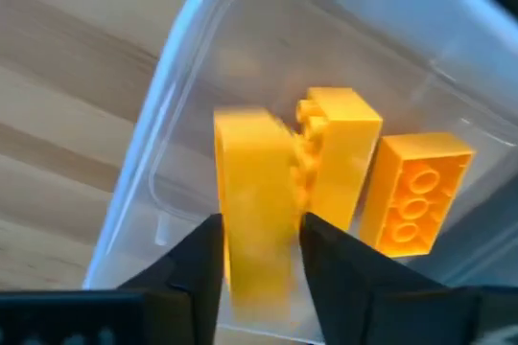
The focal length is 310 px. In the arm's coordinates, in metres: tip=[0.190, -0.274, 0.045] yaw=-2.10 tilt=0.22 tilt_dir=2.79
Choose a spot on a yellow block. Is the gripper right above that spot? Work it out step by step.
Yellow block: pixel (264, 234)
Where the gripper would land: (265, 227)
Error right in the picture: about -0.001 m
Error up in the picture: about 0.001 m
Picture right, in the arm's axes = (cos(yaw), sin(yaw)) = (cos(-2.10), sin(-2.10)) = (-0.505, -0.863)
Picture up, in the arm's axes = (-sin(yaw), cos(yaw)) = (0.863, -0.505)
Move = error right * picture right + error up * picture up = -0.001 * (-0.505, -0.863) + 0.001 * (0.863, -0.505) = (0.001, 0.000) m
Target = tip + move = (0.190, -0.274) + (0.001, 0.000) = (0.191, -0.274) m
Length of the move = sqrt(0.001^2 + 0.000^2) = 0.001 m
Lined up (within 0.02 m)? 0.001 < 0.02, so yes
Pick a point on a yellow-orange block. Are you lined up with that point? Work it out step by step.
Yellow-orange block: pixel (422, 162)
Where the gripper would land: (265, 227)
Error right in the picture: about 0.071 m
Error up in the picture: about 0.007 m
Picture right, in the arm's axes = (cos(yaw), sin(yaw)) = (cos(-2.10), sin(-2.10)) = (-0.505, -0.863)
Picture up, in the arm's axes = (-sin(yaw), cos(yaw)) = (0.863, -0.505)
Move = error right * picture right + error up * picture up = 0.071 * (-0.505, -0.863) + 0.007 * (0.863, -0.505) = (-0.030, -0.065) m
Target = tip + move = (0.190, -0.274) + (-0.030, -0.065) = (0.160, -0.339) m
Length of the move = sqrt((-0.030)^2 + (-0.065)^2) = 0.072 m
Lined up (within 0.02 m)? 0.072 >= 0.02, so no
